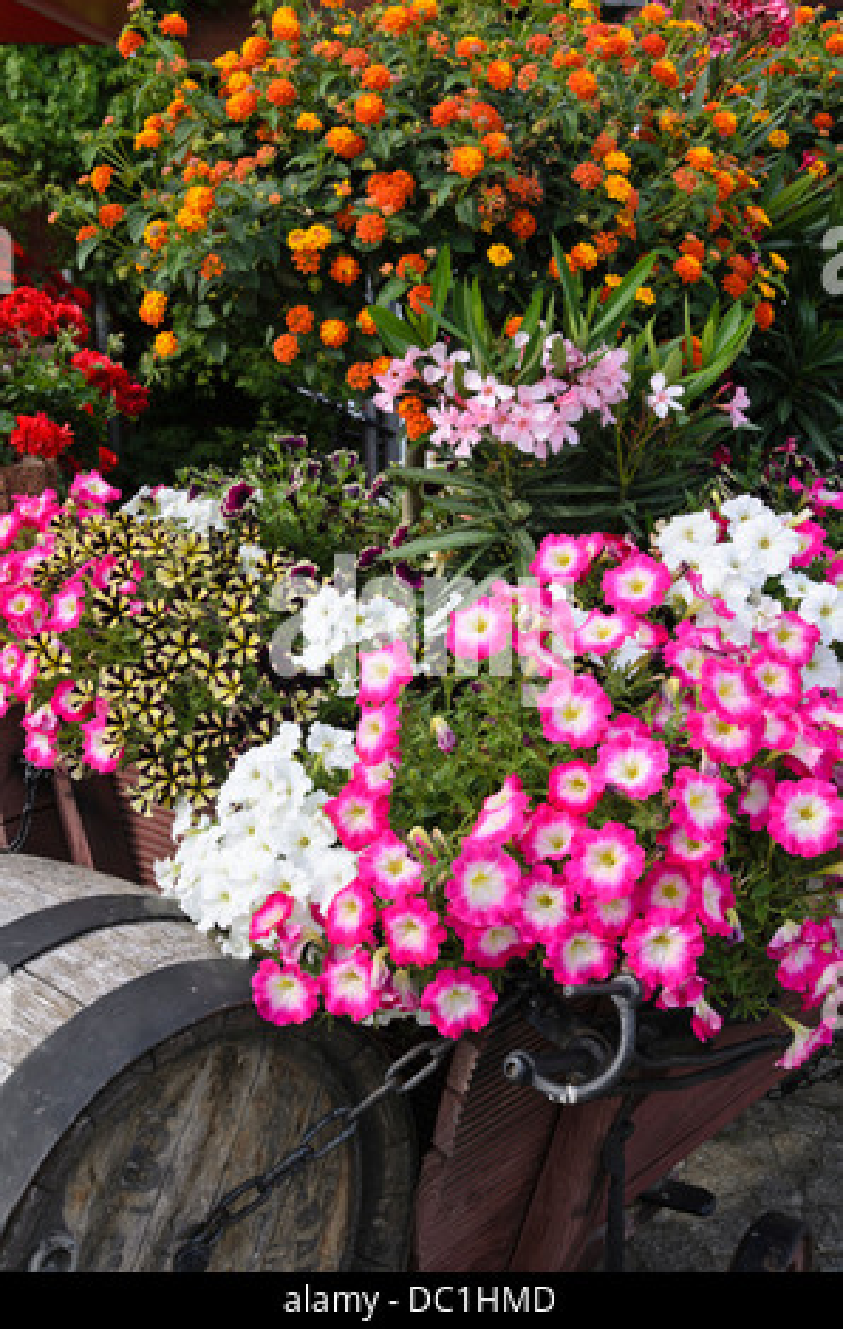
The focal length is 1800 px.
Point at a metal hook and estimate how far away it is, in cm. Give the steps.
Location: (606, 1073)
Edges: (541, 1092), (640, 993)
Apparent span = √((640 - 541)² + (1092 - 993)²) = 140 px
Actual span ≈ 9.5 cm
Distance = focal length · actual span / apparent span = 1800 · 9.5 / 140 = 122.1 cm
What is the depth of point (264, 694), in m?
1.563
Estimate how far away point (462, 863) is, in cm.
124.9
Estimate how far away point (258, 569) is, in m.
1.647
